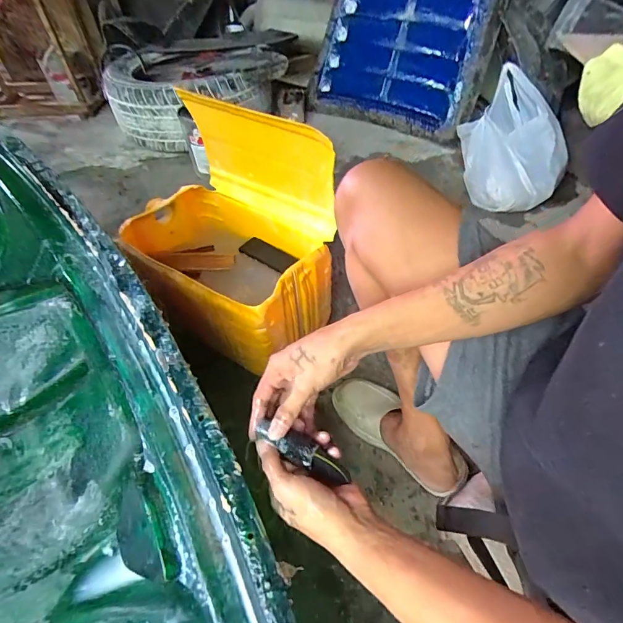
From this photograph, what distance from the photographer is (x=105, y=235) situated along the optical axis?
531 mm

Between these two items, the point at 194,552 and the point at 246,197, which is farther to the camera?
the point at 246,197

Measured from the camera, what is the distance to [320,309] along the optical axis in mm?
828

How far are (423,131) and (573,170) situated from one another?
51.3 centimetres

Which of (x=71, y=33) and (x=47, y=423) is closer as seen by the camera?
(x=47, y=423)

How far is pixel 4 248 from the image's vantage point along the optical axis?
58.6 cm

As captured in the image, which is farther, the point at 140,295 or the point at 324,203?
the point at 324,203

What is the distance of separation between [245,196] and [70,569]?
27.31 inches

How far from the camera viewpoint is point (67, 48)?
2080 millimetres

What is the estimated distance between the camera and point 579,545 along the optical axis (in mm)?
239

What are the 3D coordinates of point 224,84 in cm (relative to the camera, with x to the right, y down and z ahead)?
(-31.3, -81.7, 141.6)

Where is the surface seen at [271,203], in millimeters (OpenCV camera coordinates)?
(-85, -227, 825)

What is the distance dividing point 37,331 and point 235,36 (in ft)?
5.71

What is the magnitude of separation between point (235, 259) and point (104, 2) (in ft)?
7.11

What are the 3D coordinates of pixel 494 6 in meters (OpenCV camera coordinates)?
(0.561, -0.934, 1.201)

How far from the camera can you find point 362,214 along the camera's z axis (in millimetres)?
472

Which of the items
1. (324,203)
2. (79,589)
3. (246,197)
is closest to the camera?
(79,589)

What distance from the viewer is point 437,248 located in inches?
17.90

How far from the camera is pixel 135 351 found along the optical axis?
1.548 ft

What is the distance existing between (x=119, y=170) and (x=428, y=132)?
3.888 feet

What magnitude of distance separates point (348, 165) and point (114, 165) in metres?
0.94

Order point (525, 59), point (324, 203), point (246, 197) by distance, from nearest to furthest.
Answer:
1. point (324, 203)
2. point (246, 197)
3. point (525, 59)

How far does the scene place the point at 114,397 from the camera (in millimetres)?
468
